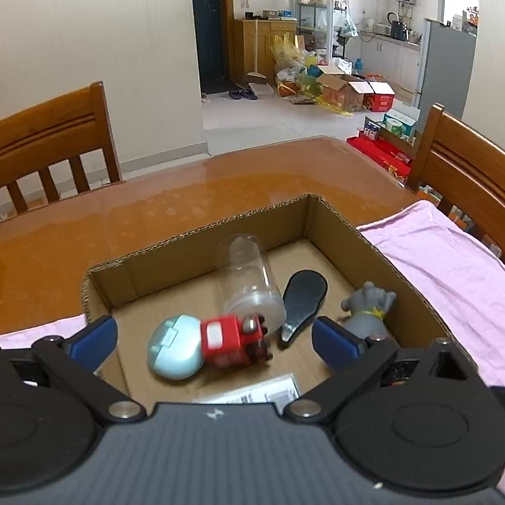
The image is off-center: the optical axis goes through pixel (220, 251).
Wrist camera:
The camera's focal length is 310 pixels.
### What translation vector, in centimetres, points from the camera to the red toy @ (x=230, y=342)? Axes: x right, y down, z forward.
(1.2, 7.0, 21.6)

